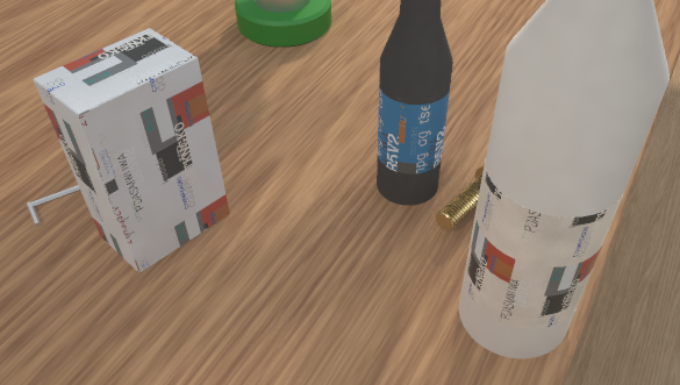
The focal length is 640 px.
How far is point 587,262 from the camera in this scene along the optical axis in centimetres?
41.5

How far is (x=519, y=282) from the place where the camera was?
42.5 cm

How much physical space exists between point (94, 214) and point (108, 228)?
0.068 feet

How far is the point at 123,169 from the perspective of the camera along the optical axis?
0.488m

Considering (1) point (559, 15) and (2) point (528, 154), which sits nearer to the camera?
(1) point (559, 15)

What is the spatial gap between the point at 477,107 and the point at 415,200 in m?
0.173

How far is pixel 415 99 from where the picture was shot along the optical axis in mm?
524

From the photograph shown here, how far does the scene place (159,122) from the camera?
492 millimetres

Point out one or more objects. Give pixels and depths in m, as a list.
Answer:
- hex key [45,200]: 0.616 m
- bottle [414,85]: 0.515 m
- box [138,144]: 0.487 m

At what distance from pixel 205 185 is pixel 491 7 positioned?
1.687 ft

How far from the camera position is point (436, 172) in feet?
1.948

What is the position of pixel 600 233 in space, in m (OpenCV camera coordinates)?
(0.163, 0.026, 0.397)

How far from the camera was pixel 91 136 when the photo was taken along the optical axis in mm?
454

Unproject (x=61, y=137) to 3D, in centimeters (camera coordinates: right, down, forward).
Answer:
(-21.2, -4.1, 50.1)

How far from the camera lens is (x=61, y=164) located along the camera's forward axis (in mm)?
659

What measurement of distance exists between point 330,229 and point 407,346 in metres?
0.139
